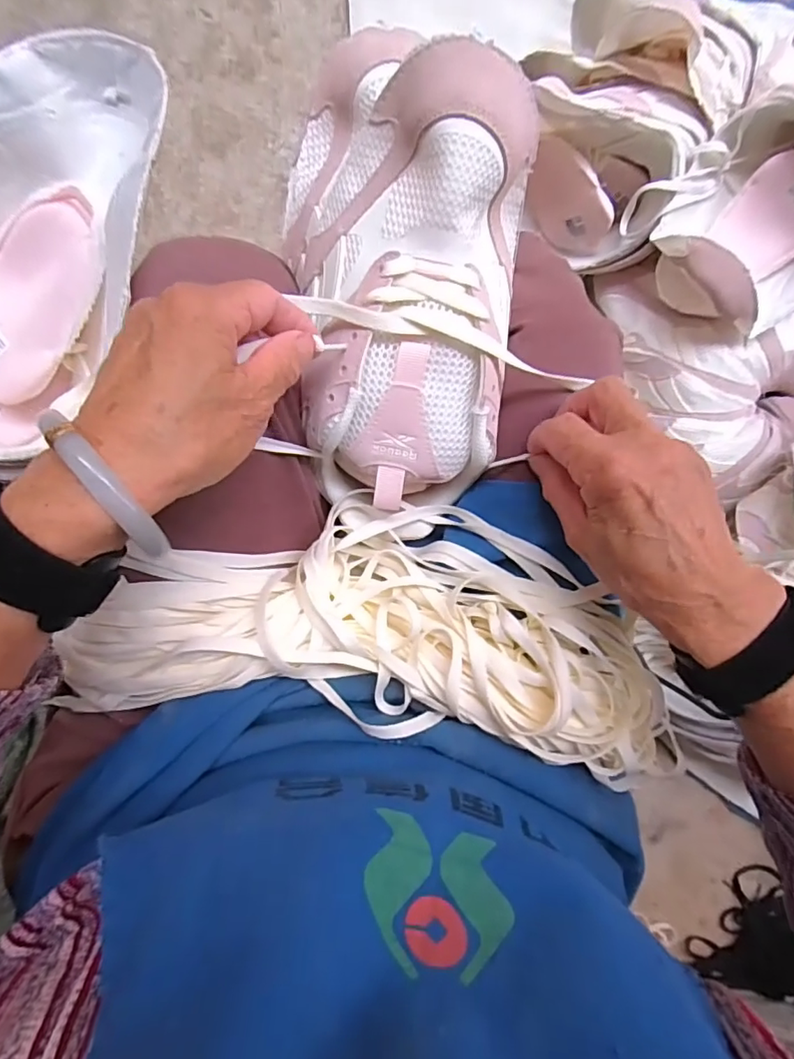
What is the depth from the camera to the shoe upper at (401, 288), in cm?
29.0
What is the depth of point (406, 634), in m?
0.285
